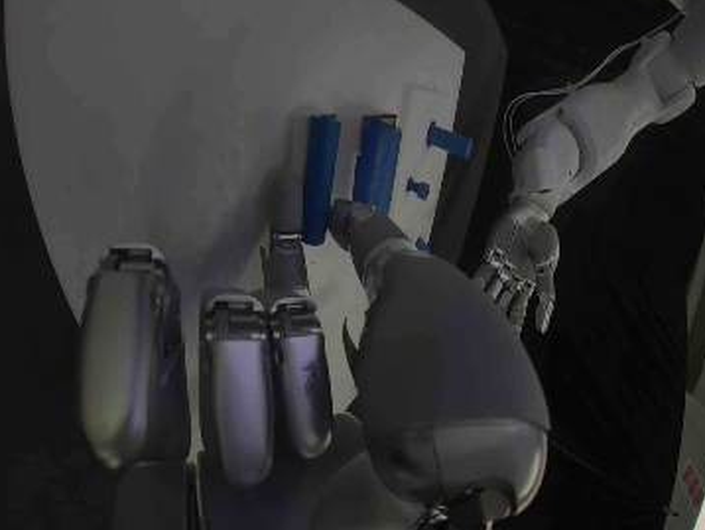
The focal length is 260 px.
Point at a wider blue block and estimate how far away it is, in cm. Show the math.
Location: (375, 160)
Edges: (356, 160), (397, 166)
Size in pixels = √((397 − 356)² + (166 − 160)²) = 41 px
Actual size ≈ 2.5 cm
Distance from the camera = focal length × actual size / size in pixels = 260 × 2.5 / 41 = 15.9 cm
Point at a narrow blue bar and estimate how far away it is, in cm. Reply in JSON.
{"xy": [321, 176], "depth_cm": 13.5}
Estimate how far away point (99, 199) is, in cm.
7.2
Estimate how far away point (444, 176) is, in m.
0.356
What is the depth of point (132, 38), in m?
0.062
